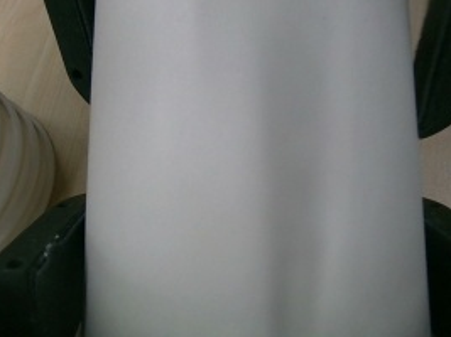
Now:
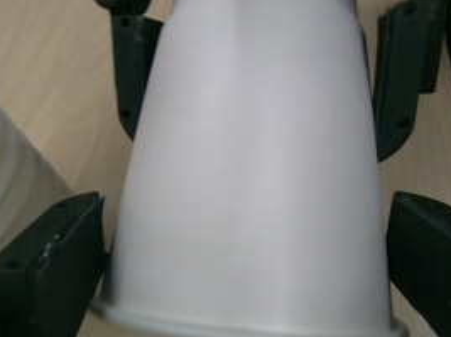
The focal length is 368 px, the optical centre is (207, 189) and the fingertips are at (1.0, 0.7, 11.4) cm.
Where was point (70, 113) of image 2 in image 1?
[19, 9]
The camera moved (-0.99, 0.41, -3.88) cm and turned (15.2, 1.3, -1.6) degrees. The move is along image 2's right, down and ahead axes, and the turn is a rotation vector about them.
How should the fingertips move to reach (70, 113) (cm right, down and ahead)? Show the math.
In image 1: (19, 9)
Lens distortion: small
With the camera's turn undone = (19, 9) rotated by (-15.2, -1.3, 1.6) degrees = (29, 112)
Disparity in x = 29 - 70 = -41 px
Pixels from centre = 29 - 207 = -178 px
Depth = (focal length * move right - pixels from centre * move ahead) / disparity = (368 * (-0.99) - (-178) * (-3.88)) / (-41) = (-364.32 - 690.64) / (-41) = -1054.96 / (-41) = 25.7 cm
Right of the camera ~ -9.7 cm
Down from the camera ~ -5.3 cm
From the fingertips = (right, down, depth) - fingertips = (-9.7, -5.3, 25.7) - (1.0, 0.7, 11.4) = (-10.7, -6.0, 14.3) cm
Between the fingers? no
